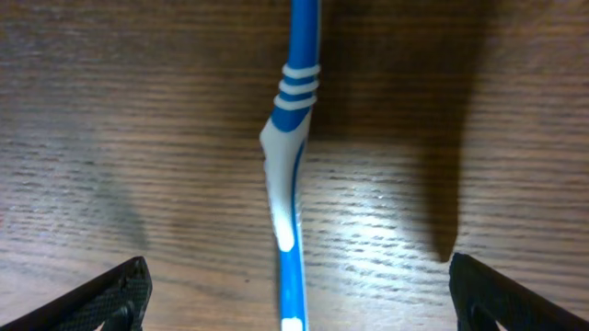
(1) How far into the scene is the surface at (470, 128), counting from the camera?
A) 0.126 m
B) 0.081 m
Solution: B
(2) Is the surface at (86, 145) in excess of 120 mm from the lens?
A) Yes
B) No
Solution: B
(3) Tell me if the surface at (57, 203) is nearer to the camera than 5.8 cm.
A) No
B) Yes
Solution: A
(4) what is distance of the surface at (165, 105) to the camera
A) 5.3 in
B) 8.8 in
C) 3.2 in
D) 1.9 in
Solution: C
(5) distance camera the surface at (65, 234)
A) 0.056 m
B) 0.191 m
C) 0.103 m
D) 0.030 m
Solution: C
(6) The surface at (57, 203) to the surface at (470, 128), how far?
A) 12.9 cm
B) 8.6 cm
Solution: A
